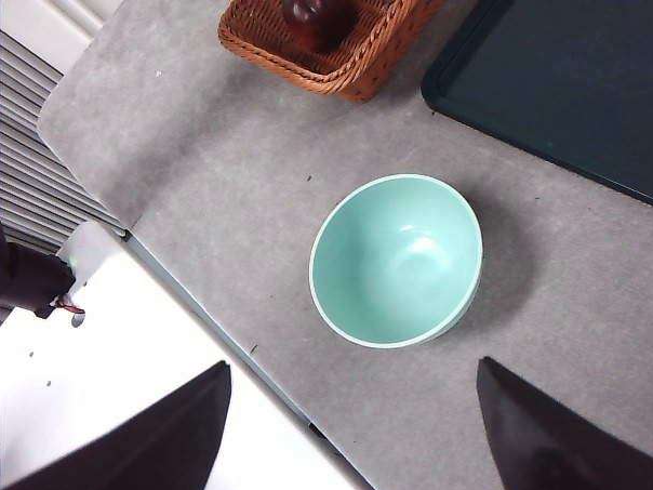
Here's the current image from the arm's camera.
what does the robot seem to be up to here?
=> probably reaching for the bowl
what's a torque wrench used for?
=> it's used to tighten bolts or nuts to a specific torque.
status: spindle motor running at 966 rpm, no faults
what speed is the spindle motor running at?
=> the spindle motor is running at 966 rpm.
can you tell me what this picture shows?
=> a gripper is over a grey surface with a light teal bowl, a wicker basket holding a dark red round item, and a dark tray.
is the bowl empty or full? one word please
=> empty
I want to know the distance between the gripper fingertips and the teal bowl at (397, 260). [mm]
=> Roughly 251 mm.
